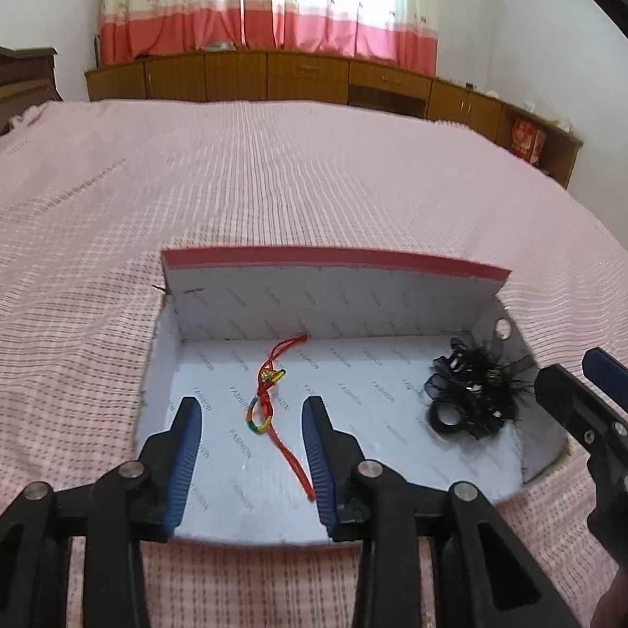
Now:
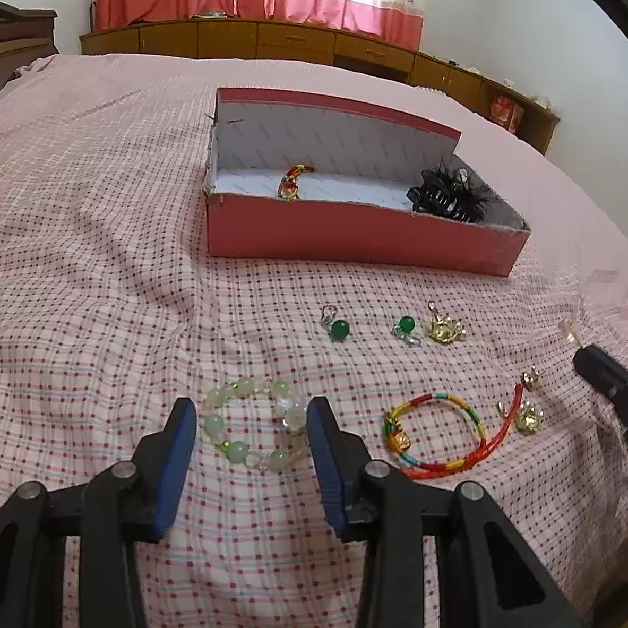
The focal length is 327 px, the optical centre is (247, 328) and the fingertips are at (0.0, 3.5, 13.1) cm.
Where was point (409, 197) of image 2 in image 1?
[430, 380]
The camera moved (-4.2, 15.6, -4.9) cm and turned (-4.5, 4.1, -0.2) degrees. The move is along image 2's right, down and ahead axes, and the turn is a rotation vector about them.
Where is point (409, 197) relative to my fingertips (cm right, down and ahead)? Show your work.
Same point in image 1: (430, 380)
Lens distortion: too large to triangulate
Depth ≈ 27.3 cm
Right of the camera ≈ 15.8 cm
Down from the camera ≈ -12.8 cm
From the fingertips = (right, down, depth) - fingertips = (15.8, -12.8, 27.3) - (0.0, 3.5, 13.1) = (15.8, -16.3, 14.2) cm
Would closing now pinch that exact spot? no
